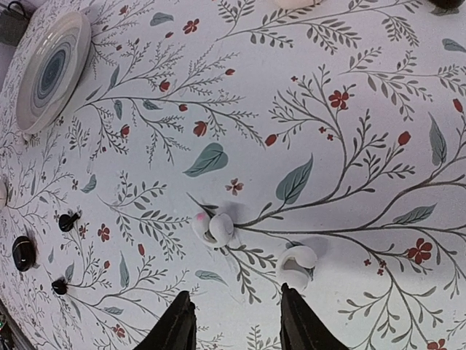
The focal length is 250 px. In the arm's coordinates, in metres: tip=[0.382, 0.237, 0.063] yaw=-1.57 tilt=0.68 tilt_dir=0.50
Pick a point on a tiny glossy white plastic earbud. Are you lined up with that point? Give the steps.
Tiny glossy white plastic earbud: pixel (300, 258)
Going straight down, the gripper lands at: (269, 269)
Gap right in the image ≈ 0.019 m
Gap up in the image ≈ 0.008 m
Image right, in the arm's axes = (cos(yaw), sin(yaw)) = (cos(-1.57), sin(-1.57)) = (0.001, -1.000)
Image up, in the arm's axes = (-sin(yaw), cos(yaw)) = (1.000, 0.001)
Move = gap right * image right + gap up * image up = 0.019 * (0.001, -1.000) + 0.008 * (1.000, 0.001) = (0.008, -0.019) m
Target = tip + move = (0.382, 0.237) + (0.008, -0.019) = (0.390, 0.218) m
Distance to move = sqrt(0.008^2 + (-0.019)^2) = 0.021 m
Lined up (within 0.02 m)? 0.021 >= 0.02, so no
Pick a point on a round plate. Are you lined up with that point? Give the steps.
Round plate: pixel (55, 65)
Going straight down, the gripper lands at: (269, 269)
Gap right in the image ≈ -0.281 m
Gap up in the image ≈ 0.230 m
Image right, in the arm's axes = (cos(yaw), sin(yaw)) = (cos(-1.57), sin(-1.57)) = (0.001, -1.000)
Image up, in the arm's axes = (-sin(yaw), cos(yaw)) = (1.000, 0.001)
Move = gap right * image right + gap up * image up = -0.281 * (0.001, -1.000) + 0.230 * (1.000, 0.001) = (0.230, 0.281) m
Target = tip + move = (0.382, 0.237) + (0.230, 0.281) = (0.612, 0.518) m
Distance to move = sqrt(0.230^2 + 0.281^2) = 0.363 m
Lined up (within 0.02 m)? 0.363 >= 0.02, so no
